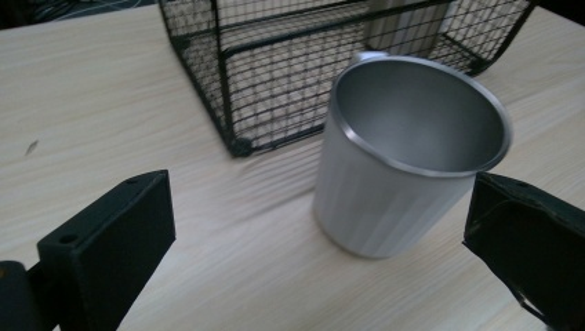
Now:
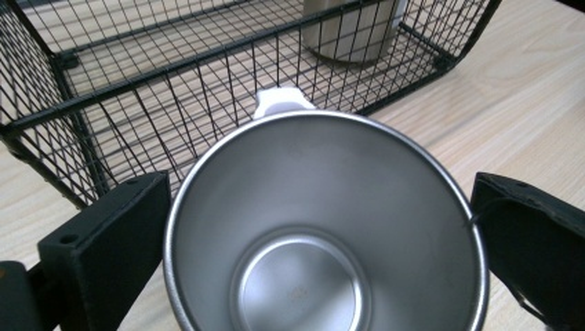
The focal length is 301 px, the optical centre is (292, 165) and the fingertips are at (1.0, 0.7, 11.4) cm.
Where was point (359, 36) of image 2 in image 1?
[409, 31]
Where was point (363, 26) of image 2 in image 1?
[413, 24]
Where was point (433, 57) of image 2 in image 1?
[470, 61]
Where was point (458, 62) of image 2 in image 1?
[491, 65]
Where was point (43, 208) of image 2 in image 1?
[181, 136]
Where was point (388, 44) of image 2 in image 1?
[431, 45]
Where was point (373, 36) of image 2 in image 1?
[419, 32]
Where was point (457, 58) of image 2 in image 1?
[489, 61]
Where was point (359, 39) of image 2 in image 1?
[409, 33]
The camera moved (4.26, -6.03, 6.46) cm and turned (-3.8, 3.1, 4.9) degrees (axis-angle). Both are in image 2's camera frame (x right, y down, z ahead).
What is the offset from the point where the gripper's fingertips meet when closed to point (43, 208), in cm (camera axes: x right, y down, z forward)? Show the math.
Match in image 1: (181, 136)
Lens distortion: small
Corrected for the turn = (181, 136) rotated by (3.8, -3.1, -4.9) degrees = (158, 125)
Shift in x = 158 - 43 = 115 px
Pixels from centre = 158 - 292 = -134 px
Depth = (focal length * move right - pixels from centre * move ahead) / shift = (301 * 4.26 - (-134) * 6.46) / 115 = (1282.26 - (-865.64)) / 115 = 2147.9 / 115 = 18.7 cm
Right of the camera ~ -15.7 cm
Down from the camera ~ 2.7 cm
From the fingertips = (right, down, depth) - fingertips = (-15.7, 2.7, 18.7) - (1.0, 0.7, 11.4) = (-16.7, 2.0, 7.3) cm
Between the fingers? no
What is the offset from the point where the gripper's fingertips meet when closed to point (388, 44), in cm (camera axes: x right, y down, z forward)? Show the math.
Match in image 1: (431, 45)
Lens distortion: small
Corrected for the turn = (431, 45) rotated by (3.8, -3.1, -4.9) degrees = (404, 13)
Shift in y = 13 - 44 = -31 px
Pixels from centre = 13 - 165 = -152 px
Depth = (focal length * move down - pixels from centre * move ahead) / shift = (301 * (-6.03) - (-152) * 6.46) / (-31) = (-1815.03 - (-981.92)) / (-31) = -833.11 / (-31) = 26.9 cm
Right of the camera ~ 8.7 cm
Down from the camera ~ -11.0 cm
From the fingertips = (right, down, depth) - fingertips = (8.7, -11.0, 26.9) - (1.0, 0.7, 11.4) = (7.7, -11.7, 15.5) cm
Between the fingers? no
